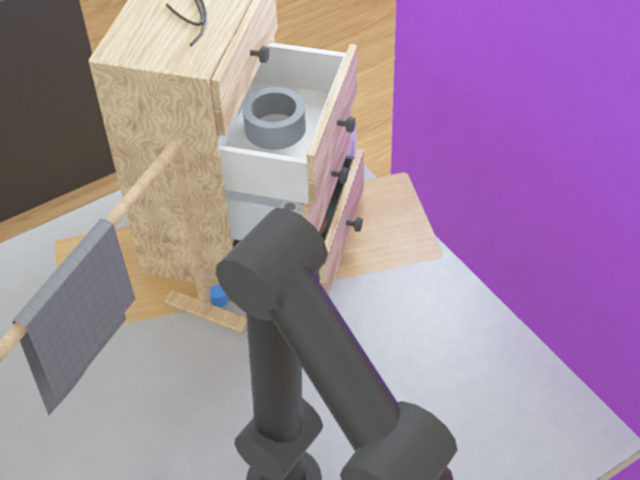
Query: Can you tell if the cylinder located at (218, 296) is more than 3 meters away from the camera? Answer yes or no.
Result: no
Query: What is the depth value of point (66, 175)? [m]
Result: 3.03 meters
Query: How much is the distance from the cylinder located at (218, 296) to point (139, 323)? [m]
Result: 0.14 meters
